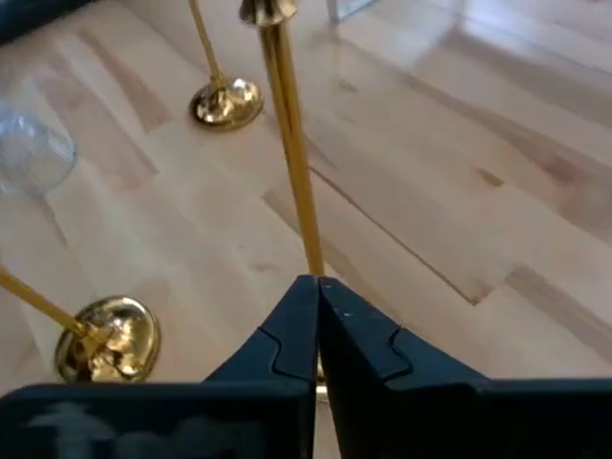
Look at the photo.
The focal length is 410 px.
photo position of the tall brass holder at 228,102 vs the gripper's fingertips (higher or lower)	Higher.
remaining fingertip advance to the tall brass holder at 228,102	10.9 inches.
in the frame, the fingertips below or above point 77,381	Above.
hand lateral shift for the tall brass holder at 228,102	Left: 2.4 inches.
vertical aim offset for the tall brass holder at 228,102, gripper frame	Up: 1.3 inches.
